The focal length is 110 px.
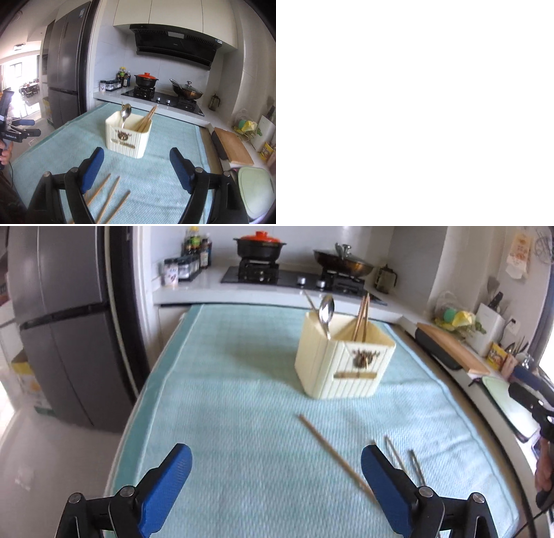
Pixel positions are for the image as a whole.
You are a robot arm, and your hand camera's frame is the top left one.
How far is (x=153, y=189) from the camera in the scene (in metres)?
0.284

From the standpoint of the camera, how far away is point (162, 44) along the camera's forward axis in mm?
895

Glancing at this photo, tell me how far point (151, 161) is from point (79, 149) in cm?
30.5

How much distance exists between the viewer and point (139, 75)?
1002mm

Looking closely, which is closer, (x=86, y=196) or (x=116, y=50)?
(x=86, y=196)

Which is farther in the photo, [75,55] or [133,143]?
[75,55]

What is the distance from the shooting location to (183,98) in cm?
90.5

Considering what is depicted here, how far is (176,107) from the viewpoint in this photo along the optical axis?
811 mm

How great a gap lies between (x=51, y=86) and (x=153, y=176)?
160.4 centimetres

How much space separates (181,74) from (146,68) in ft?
1.408

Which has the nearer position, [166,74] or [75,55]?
[75,55]

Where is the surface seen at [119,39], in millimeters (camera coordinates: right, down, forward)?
(-199, -932, 969)

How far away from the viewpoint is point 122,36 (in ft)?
3.240

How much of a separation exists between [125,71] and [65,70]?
76.2 cm

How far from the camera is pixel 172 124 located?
2.225ft

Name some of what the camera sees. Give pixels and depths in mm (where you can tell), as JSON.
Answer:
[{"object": "wok", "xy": [186, 90], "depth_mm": 800}, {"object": "wooden cutting board", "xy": [233, 145]}, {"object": "red-lidded pot", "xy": [146, 80], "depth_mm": 953}, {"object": "spoon", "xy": [125, 114], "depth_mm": 444}, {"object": "mat", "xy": [107, 198], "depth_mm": 234}, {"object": "pale green lid", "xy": [255, 189]}]

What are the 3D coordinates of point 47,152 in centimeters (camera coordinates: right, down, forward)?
(-38.0, 14.3, 32.1)

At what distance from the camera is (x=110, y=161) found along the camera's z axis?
368 mm
